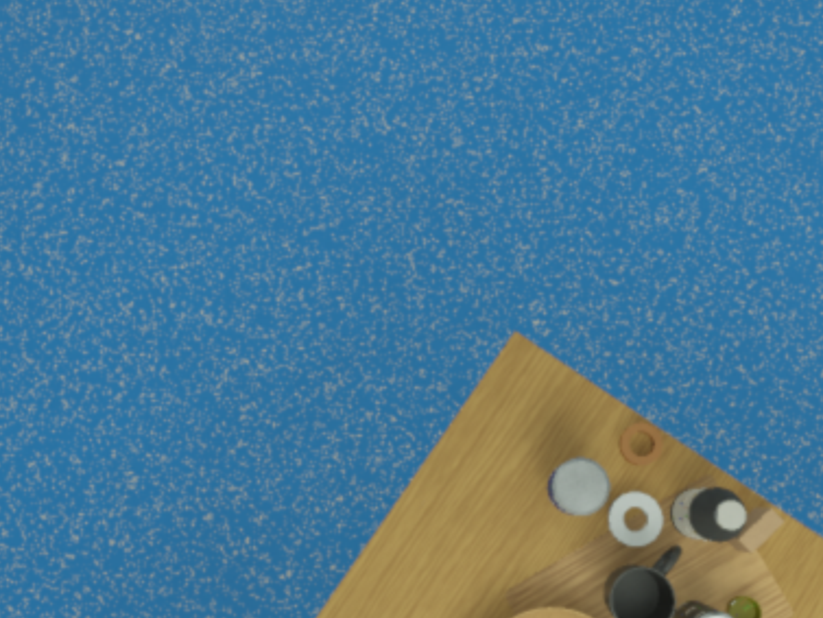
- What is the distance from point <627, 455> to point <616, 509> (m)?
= 0.07
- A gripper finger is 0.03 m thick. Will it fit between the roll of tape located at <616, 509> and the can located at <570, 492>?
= No
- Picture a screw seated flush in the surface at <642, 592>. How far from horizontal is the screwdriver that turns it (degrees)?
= 89
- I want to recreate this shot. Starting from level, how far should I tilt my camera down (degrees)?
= 77
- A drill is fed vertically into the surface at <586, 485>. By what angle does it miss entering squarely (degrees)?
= 0
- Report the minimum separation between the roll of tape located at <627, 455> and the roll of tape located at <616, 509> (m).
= 0.03
